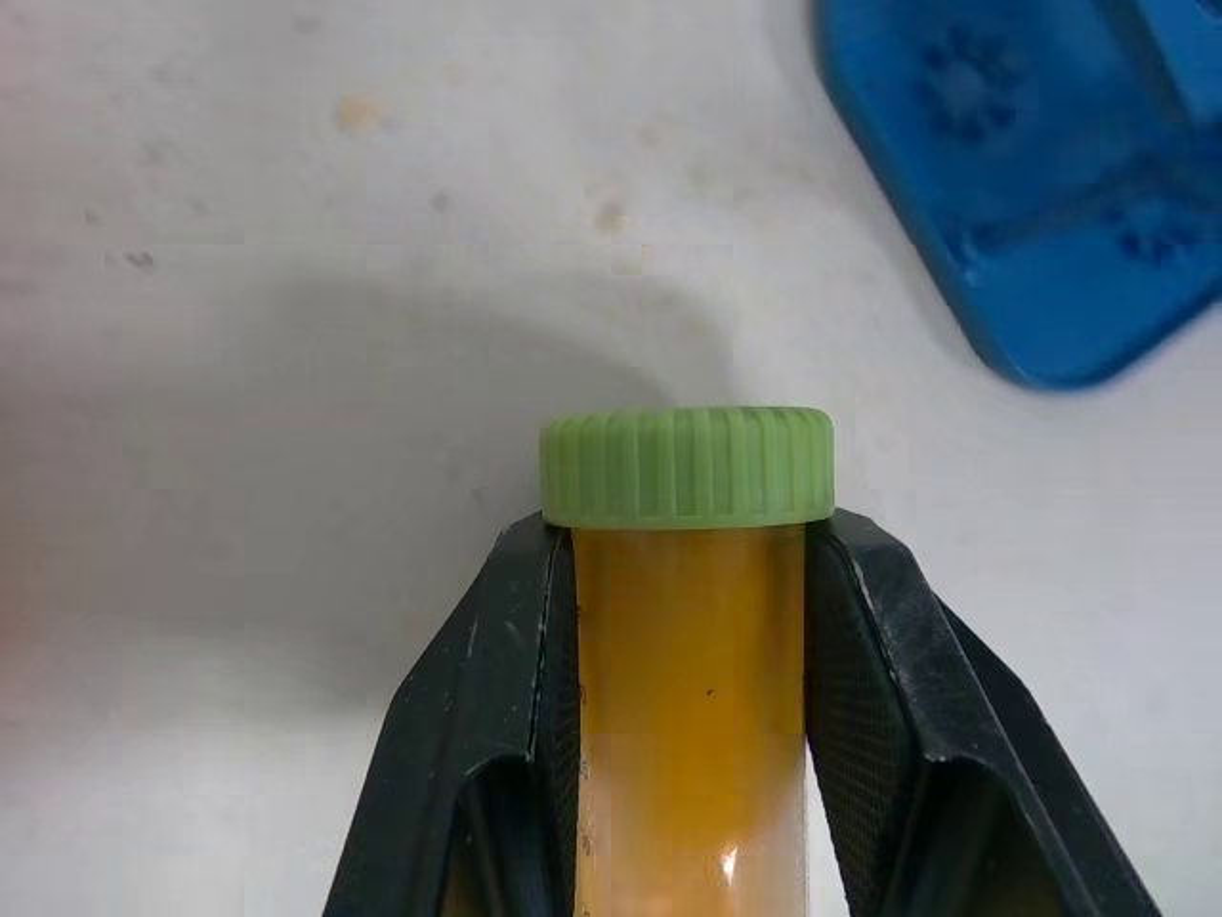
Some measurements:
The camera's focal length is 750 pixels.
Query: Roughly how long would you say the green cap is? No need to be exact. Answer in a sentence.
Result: At full length, the green cap measures close to 3 cm.
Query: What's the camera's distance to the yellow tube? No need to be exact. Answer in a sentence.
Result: The picture puts the yellow tube at a depth of 8 cm.
